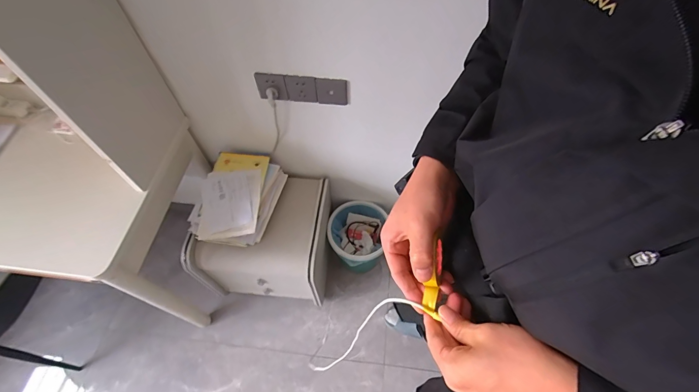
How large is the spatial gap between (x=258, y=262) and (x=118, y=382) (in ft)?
2.590

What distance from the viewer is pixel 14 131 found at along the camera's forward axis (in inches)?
37.20

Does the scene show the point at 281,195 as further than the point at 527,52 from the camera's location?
Yes

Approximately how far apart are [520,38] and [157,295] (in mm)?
1163

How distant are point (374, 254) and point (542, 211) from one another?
3.486 ft

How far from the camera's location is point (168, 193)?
1.045 metres

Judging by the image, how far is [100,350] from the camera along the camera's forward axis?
137.5 cm

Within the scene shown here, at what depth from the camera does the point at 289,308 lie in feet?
4.629

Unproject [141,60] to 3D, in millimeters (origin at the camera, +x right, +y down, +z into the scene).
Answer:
(-528, -344, 835)

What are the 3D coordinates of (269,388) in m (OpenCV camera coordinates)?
(-0.311, 0.748, 1.282)

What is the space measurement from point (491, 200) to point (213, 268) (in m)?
1.028

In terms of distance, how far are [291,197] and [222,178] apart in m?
0.241

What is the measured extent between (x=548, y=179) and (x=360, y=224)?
1229 mm

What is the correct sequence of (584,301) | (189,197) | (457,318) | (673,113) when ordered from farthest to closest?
(189,197) → (457,318) → (584,301) → (673,113)

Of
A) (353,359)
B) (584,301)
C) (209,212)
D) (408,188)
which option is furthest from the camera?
(353,359)

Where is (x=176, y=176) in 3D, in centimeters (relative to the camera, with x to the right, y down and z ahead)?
(-56.9, -6.3, 108.3)

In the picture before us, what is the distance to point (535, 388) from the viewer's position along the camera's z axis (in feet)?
0.823

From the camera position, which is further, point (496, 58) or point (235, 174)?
point (235, 174)

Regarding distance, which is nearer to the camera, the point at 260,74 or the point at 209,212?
the point at 260,74

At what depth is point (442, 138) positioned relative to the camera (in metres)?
0.394

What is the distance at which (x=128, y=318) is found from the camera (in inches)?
53.62

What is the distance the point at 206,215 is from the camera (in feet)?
3.358

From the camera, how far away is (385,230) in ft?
1.274
